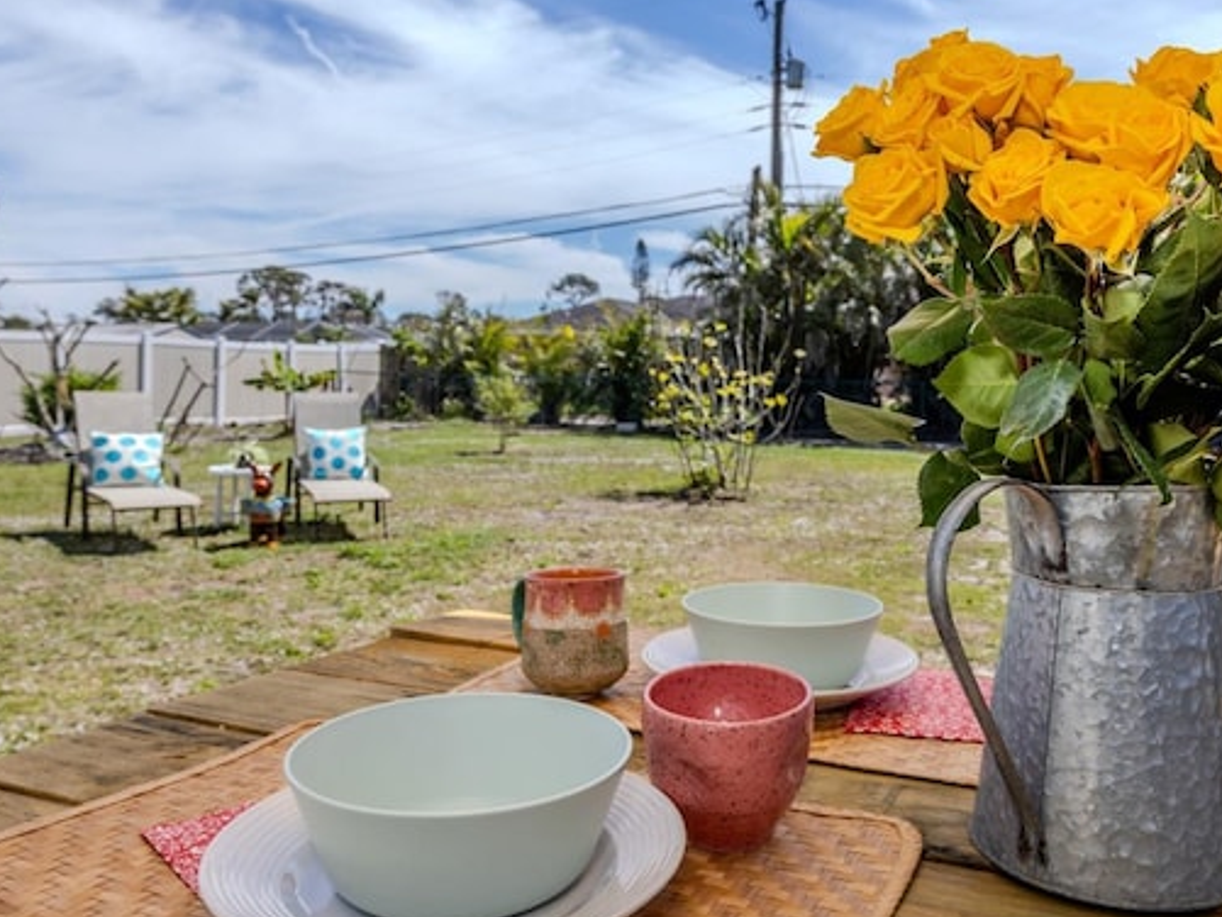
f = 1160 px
Can you tell how far the galvanized metal pitcher is from the camera? No need to be exact.

The galvanized metal pitcher sits about 546 mm away.

Distance of the speckled mug at (728, 747) relative to the galvanized metal pitcher at (1108, 698)? No need to be exact.

Around 183 mm, point to point.

Is the speckled mug at (728, 747) less than 300 mm out from the lens? True or false?

false

From this vantage point, how far off is the surface at (989, 84)? No need to be exact.

That's 518 mm.

